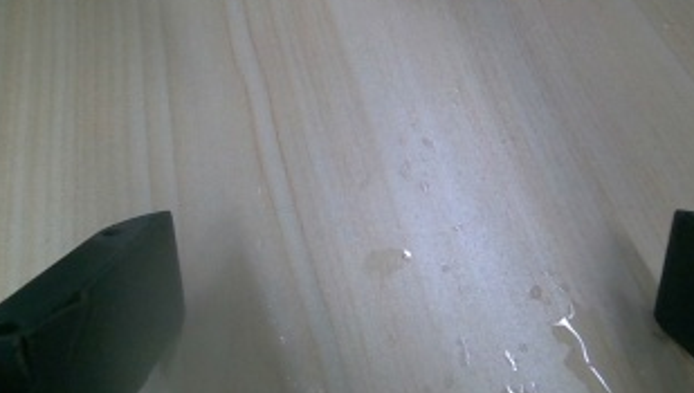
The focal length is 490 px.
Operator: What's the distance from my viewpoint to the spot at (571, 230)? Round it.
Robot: Approximately 10 centimetres
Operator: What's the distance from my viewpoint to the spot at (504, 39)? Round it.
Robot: Approximately 13 centimetres
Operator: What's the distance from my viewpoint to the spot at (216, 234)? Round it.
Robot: Approximately 10 centimetres
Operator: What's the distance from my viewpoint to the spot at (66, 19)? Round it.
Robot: Approximately 13 centimetres
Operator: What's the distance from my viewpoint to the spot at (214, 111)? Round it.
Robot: Approximately 12 centimetres
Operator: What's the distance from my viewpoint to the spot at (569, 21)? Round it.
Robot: Approximately 13 centimetres
